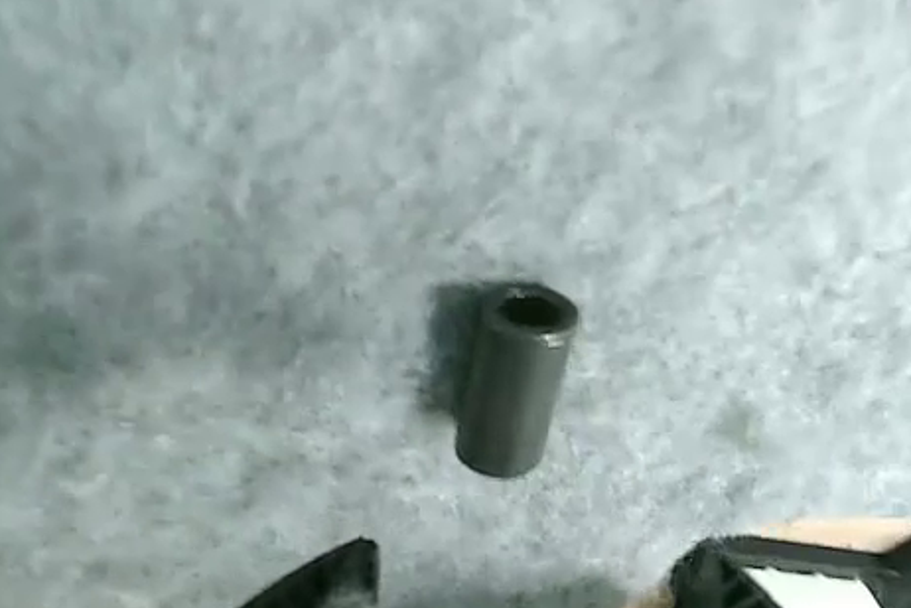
[INFO] real length of the dark metal sleeve at [529, 322]: 0.037 m
[INFO] the dark metal sleeve at [529, 322] width: 0.016 m
[INFO] the dark metal sleeve at [529, 322] depth value: 0.156 m
